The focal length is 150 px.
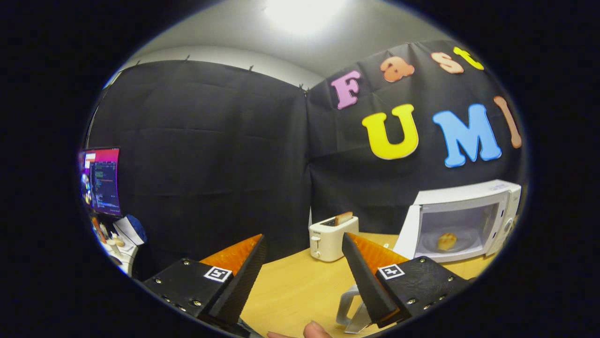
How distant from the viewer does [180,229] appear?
0.54 meters

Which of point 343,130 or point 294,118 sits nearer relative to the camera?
point 343,130

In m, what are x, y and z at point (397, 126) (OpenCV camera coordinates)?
(0.476, -0.284, 0.637)

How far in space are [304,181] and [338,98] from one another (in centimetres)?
72.2

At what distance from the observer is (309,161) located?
3.618 ft

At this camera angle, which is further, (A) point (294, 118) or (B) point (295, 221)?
(A) point (294, 118)

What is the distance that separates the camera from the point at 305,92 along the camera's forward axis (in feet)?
4.08

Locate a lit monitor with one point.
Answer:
(102, 181)

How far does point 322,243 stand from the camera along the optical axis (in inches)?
18.23

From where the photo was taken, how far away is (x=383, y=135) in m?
0.70

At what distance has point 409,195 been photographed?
580 mm

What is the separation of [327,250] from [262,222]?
479 millimetres

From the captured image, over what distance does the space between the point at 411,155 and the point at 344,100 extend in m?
0.62

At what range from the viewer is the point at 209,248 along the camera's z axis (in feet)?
1.98

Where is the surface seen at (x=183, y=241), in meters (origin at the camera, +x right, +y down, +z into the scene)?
(-0.621, 0.392, 0.530)

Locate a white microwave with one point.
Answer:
[473,215]

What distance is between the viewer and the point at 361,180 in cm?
78.9

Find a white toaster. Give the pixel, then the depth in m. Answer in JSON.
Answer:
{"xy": [332, 236], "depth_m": 0.460}

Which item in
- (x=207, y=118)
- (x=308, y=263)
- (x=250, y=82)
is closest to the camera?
(x=308, y=263)

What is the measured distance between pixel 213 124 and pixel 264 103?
1.352ft

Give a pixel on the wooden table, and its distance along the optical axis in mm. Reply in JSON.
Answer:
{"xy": [300, 287], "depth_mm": 323}

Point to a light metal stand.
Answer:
(350, 312)
